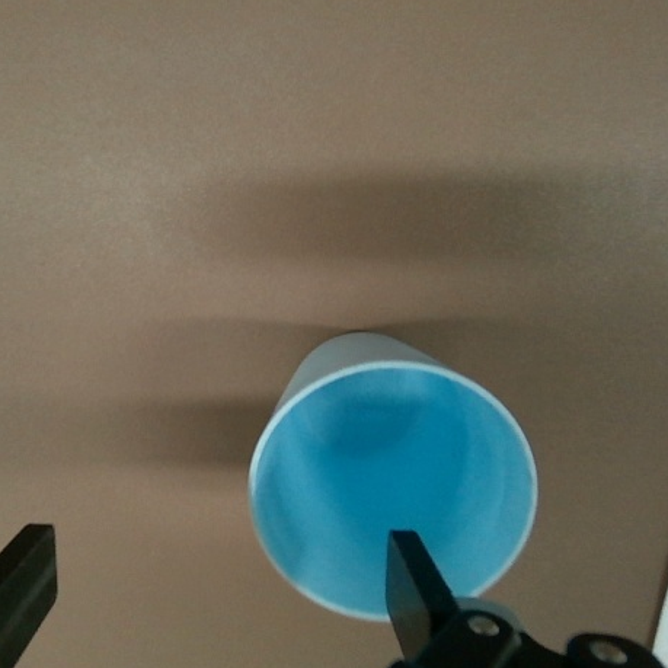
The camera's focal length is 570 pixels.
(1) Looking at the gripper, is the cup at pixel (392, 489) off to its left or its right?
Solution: Should be right.
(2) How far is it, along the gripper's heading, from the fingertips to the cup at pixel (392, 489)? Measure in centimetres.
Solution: I'd say 4.6 centimetres.
